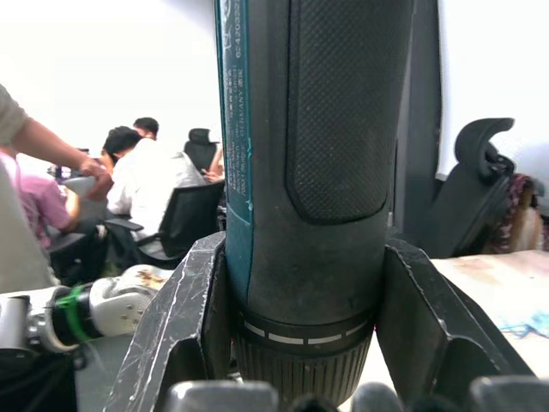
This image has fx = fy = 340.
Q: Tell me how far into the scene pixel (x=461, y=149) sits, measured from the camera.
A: 93.0 cm
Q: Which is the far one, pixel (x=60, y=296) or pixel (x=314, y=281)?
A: Pixel (x=60, y=296)
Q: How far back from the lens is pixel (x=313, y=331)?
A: 7.4 cm
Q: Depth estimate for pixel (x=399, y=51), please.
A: 6.0 cm
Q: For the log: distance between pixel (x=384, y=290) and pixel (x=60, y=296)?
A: 35.6 cm
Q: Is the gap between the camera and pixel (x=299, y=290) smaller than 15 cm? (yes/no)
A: Yes
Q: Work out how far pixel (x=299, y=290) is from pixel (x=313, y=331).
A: 1.2 cm
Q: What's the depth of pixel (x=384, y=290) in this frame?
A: 8.1 cm
